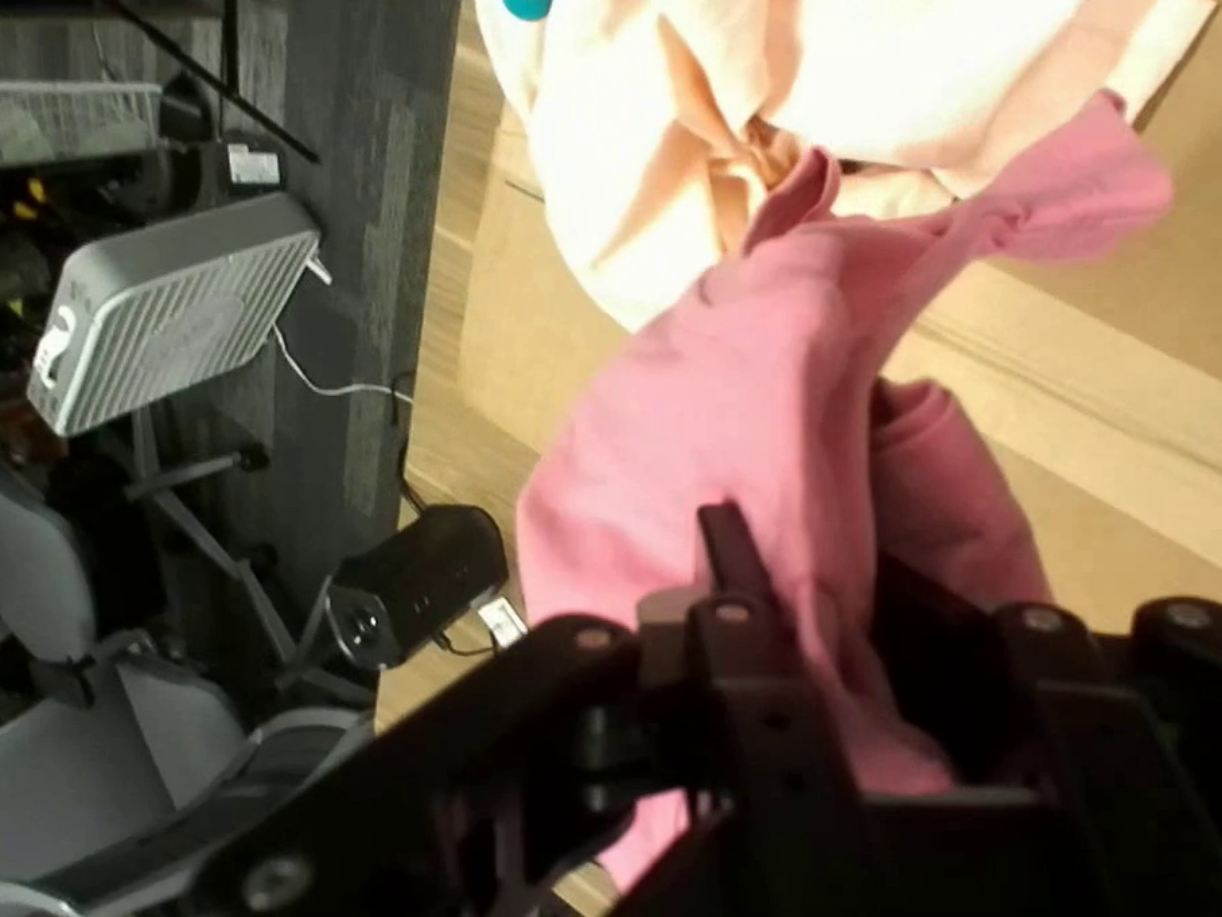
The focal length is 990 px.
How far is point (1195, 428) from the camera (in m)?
0.377
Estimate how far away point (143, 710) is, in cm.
250.4
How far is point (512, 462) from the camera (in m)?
1.000
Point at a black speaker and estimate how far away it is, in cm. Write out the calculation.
Position in the image: (409, 585)
Endpoints: (335, 636), (497, 528)
Span in the image = √((497 − 335)² + (636 − 528)²) = 195 px
Physical span ≈ 19.7 cm
Distance = focal length × physical span / span in the image = 990 × 19.7 / 195 = 100.0 cm
